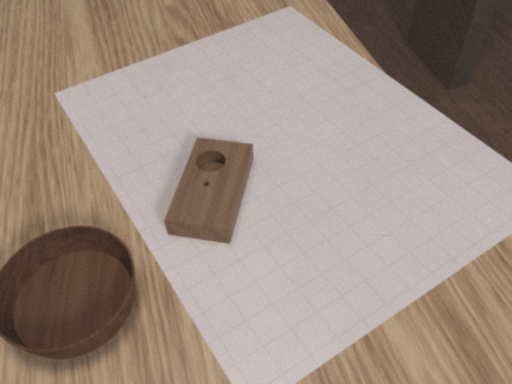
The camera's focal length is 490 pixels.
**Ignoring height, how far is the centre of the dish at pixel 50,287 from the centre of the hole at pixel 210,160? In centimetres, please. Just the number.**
12.1

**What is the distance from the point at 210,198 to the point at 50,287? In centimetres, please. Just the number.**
10.7

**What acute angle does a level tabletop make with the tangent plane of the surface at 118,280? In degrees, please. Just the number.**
0

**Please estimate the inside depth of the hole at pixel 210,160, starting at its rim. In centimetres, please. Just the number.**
1.2

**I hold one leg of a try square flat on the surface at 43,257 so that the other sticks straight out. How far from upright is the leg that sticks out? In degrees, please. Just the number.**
76

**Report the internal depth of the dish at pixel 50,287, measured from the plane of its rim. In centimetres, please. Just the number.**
1.9

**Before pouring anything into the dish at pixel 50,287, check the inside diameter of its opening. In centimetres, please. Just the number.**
7.5

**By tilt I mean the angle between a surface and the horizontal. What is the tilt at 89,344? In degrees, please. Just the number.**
78

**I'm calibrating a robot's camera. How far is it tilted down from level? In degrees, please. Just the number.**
49

